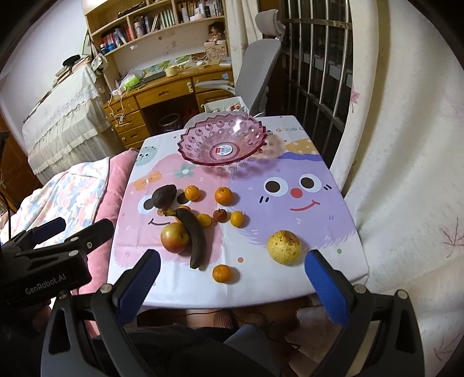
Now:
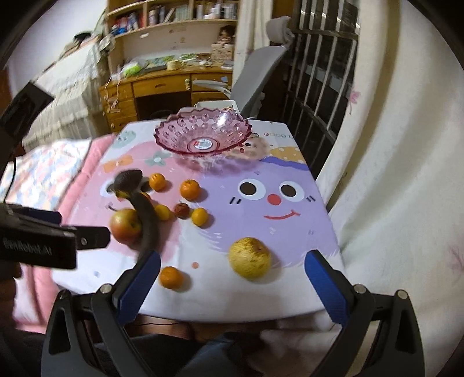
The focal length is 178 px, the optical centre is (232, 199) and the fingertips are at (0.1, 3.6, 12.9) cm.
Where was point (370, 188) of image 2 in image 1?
[375, 178]
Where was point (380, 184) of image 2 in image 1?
[383, 175]
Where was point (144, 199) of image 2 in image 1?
[187, 212]
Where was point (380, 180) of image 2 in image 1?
[382, 172]
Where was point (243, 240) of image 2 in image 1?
[277, 233]
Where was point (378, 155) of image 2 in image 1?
[379, 152]
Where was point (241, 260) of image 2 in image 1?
[278, 250]
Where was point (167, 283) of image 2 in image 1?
[219, 279]
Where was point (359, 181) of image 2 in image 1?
[366, 172]
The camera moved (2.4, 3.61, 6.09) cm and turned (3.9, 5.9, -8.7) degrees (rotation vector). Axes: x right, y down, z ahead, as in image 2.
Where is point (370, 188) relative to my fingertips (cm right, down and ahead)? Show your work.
Match in image 1: (375, 178)
Lens distortion: too large to triangulate
Depth ≈ 23.0 cm
Right of the camera ≈ 23.0 cm
Down from the camera ≈ -2.0 cm
Offset = (right, down, depth) - fingertips = (23.0, -2.0, 23.0) - (0.1, 3.6, 12.9) = (22.9, -5.6, 10.1) cm
Between the fingers? no
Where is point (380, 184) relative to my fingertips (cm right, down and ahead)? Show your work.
Match in image 1: (383, 175)
Lens distortion: too large to triangulate
Depth ≈ 20.9 cm
Right of the camera ≈ 23.5 cm
Down from the camera ≈ -2.4 cm
Offset = (right, down, depth) - fingertips = (23.5, -2.4, 20.9) - (0.1, 3.6, 12.9) = (23.4, -6.0, 8.0) cm
Between the fingers? no
